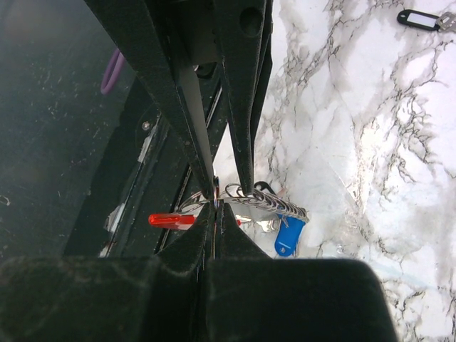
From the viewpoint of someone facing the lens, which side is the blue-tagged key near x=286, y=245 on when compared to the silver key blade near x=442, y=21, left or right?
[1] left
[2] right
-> [2] right
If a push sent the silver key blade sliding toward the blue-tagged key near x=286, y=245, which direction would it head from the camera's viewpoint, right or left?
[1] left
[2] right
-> [1] left
